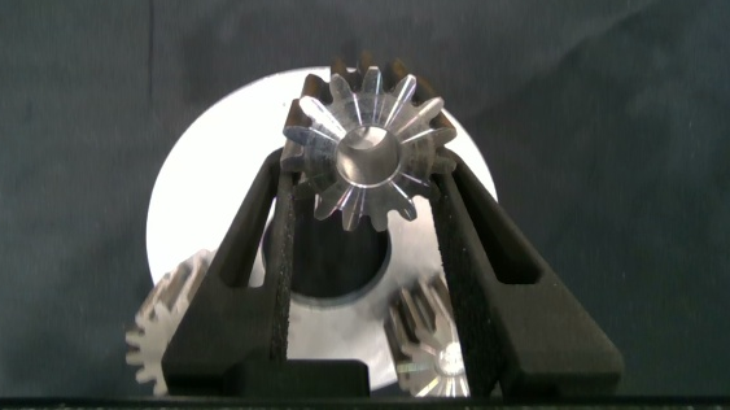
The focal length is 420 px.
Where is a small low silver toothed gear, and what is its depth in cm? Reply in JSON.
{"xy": [368, 144], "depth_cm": 9.9}
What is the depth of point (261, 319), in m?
0.071
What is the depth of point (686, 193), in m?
0.171
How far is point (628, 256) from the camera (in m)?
0.177
